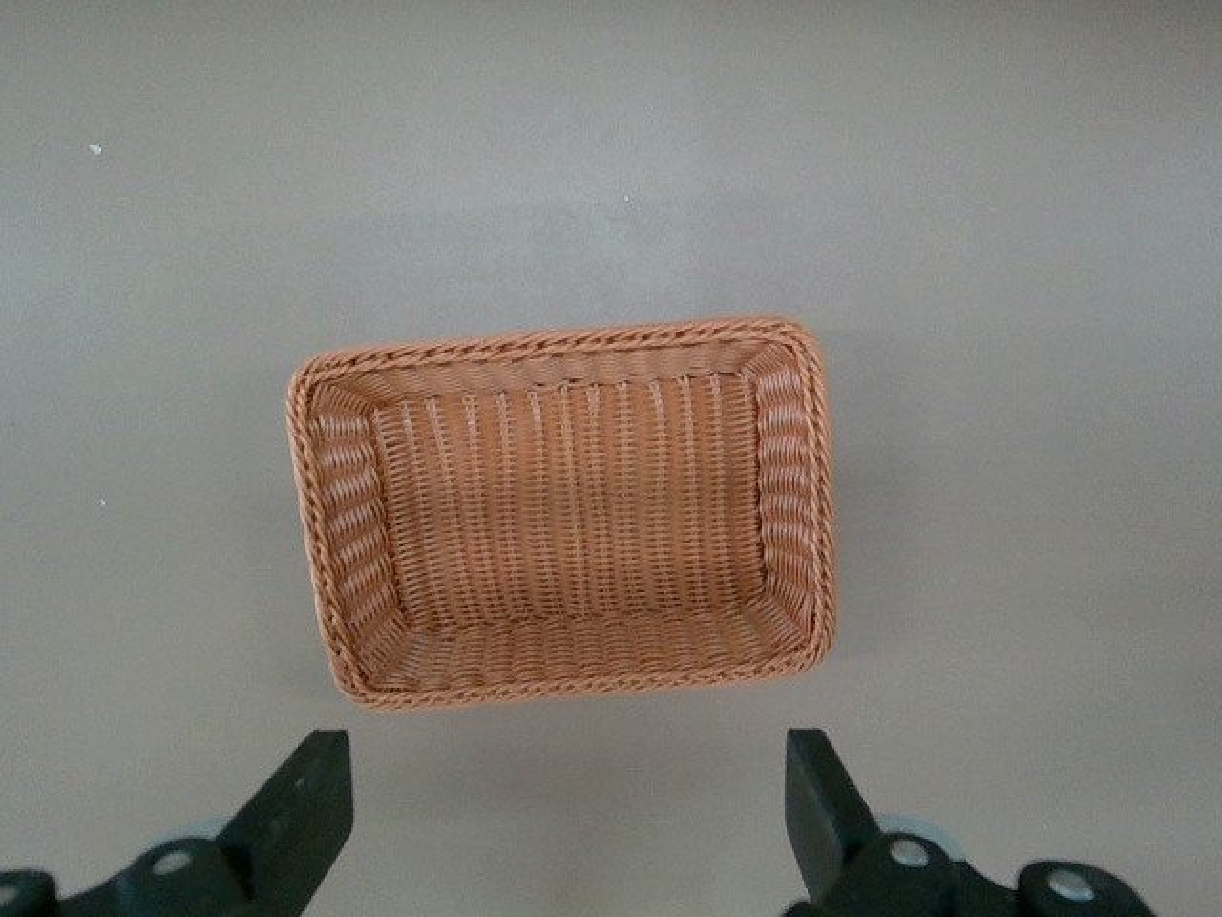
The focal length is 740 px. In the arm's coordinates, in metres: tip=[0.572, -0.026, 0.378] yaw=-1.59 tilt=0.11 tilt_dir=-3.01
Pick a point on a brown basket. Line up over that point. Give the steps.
Brown basket: pixel (558, 511)
Going straight down, the gripper lands at: (594, 454)
Gap right in the image ≈ -0.027 m
Gap up in the image ≈ -0.042 m
Image right, in the arm's axes = (cos(yaw), sin(yaw)) = (cos(-1.59), sin(-1.59)) = (-0.019, -1.000)
Image up, in the arm's axes = (-sin(yaw), cos(yaw)) = (1.000, -0.019)
Move = gap right × image right + gap up × image up = -0.027 × (-0.019, -1.000) + (-0.042) × (1.000, -0.019) = (-0.041, 0.028) m
Goal = tip + move = (0.572, -0.026) + (-0.041, 0.028) = (0.531, 0.002) m
Distance to move = √((-0.041)² + 0.028²) = 0.050 m
Already lined up (within 0.02 m)? 0.050 ≥ 0.02, so no
